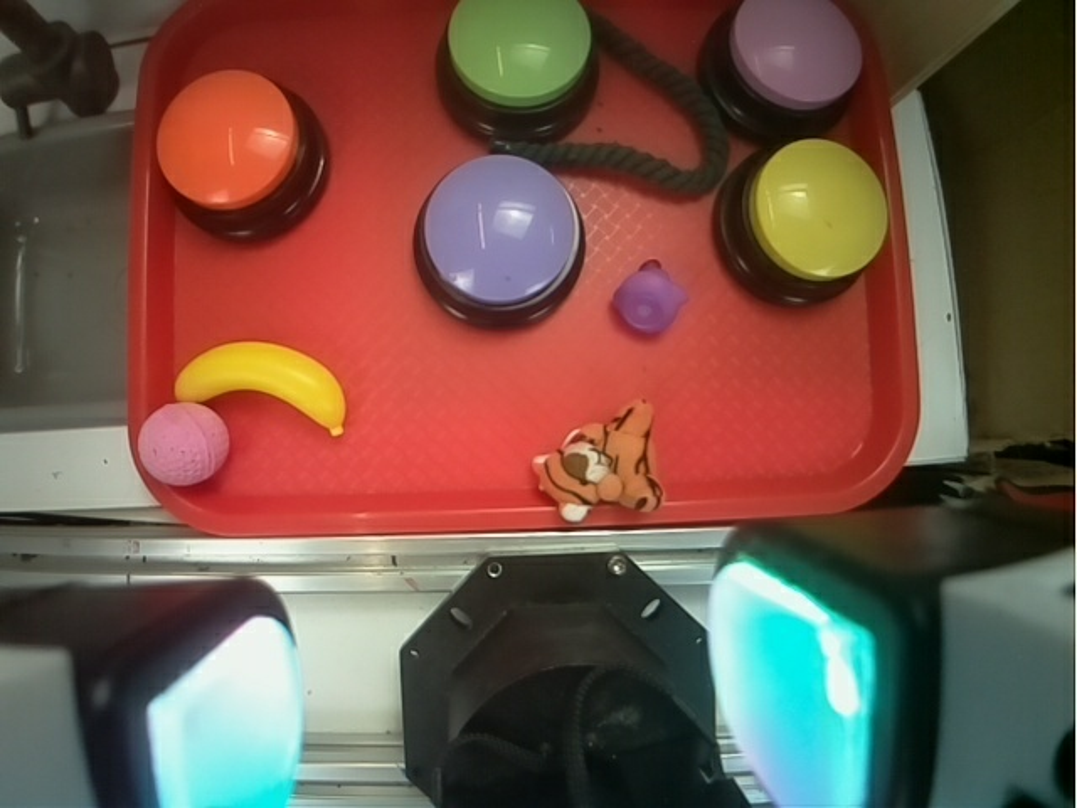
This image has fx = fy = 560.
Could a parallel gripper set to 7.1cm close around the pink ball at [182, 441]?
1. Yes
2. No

1

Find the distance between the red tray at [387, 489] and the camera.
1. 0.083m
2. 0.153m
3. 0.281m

3

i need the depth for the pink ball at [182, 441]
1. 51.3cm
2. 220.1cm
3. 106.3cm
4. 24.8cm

4

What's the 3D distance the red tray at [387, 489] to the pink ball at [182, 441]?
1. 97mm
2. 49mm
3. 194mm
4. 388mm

1

